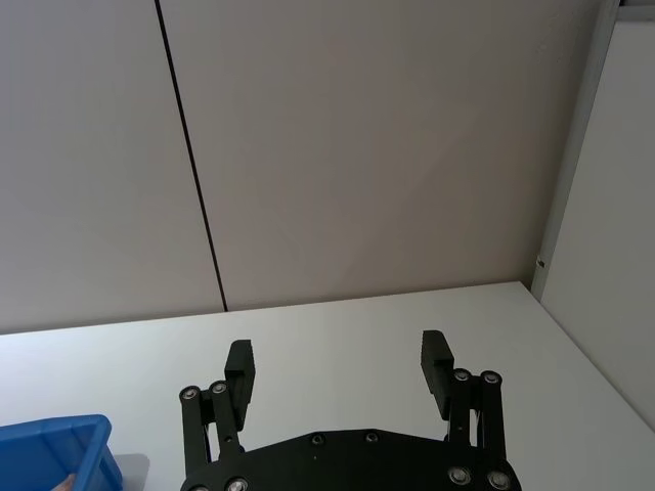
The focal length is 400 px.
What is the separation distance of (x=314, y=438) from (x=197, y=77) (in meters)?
0.398

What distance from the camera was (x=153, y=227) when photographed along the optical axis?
496 mm

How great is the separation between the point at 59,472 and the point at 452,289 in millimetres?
493

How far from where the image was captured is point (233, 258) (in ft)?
1.737

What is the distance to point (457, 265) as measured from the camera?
567 millimetres

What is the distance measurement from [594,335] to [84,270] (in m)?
0.623

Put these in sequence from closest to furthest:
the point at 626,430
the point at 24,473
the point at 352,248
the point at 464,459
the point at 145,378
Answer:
the point at 464,459 → the point at 24,473 → the point at 626,430 → the point at 145,378 → the point at 352,248

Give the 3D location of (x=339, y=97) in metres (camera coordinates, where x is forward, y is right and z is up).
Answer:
(0.435, 0.015, 0.161)

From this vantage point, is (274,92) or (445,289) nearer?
(274,92)

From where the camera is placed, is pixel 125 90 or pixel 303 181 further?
pixel 303 181

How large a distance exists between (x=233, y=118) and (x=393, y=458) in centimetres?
40.2

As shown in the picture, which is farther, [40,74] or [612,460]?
[40,74]

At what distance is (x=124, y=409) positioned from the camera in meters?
0.426

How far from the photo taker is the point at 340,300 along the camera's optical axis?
1.907 ft

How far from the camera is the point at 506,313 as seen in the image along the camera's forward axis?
53.2 cm

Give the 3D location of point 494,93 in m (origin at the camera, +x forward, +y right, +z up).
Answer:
(0.445, 0.188, 0.170)

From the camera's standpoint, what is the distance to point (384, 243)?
0.538m

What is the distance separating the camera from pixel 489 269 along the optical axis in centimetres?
57.5

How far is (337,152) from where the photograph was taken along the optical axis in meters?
0.467

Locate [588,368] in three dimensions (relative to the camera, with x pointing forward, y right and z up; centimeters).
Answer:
(44.8, 29.5, -13.8)

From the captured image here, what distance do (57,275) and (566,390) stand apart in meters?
0.621

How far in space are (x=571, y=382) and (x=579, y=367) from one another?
0.088ft

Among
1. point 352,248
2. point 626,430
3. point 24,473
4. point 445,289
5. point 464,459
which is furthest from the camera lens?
point 445,289
